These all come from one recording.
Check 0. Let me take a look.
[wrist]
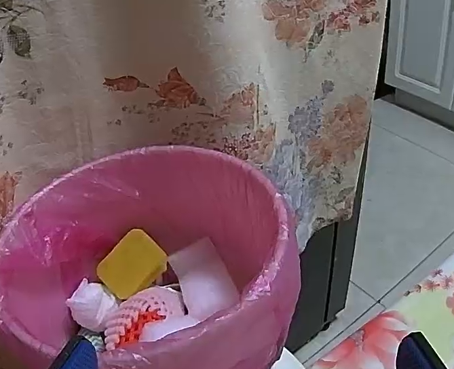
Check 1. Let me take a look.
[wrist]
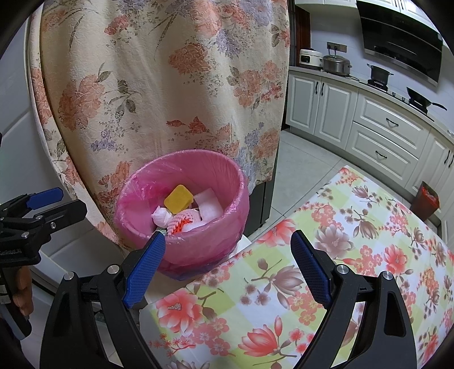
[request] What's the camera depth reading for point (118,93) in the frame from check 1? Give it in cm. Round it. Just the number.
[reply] 25
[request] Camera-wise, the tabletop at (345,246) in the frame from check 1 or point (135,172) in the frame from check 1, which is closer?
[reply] tabletop at (345,246) in the frame from check 1
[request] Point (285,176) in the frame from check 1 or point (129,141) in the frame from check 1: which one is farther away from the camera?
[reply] point (285,176) in the frame from check 1
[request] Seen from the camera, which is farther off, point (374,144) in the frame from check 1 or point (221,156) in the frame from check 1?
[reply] point (374,144) in the frame from check 1
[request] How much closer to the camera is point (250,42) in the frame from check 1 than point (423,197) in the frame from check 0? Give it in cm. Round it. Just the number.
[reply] 103
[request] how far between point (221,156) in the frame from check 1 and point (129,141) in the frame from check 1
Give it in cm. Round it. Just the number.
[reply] 20
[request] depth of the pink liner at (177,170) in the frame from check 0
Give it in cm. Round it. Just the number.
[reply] 41
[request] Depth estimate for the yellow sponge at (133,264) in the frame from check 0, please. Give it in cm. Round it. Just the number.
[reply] 42
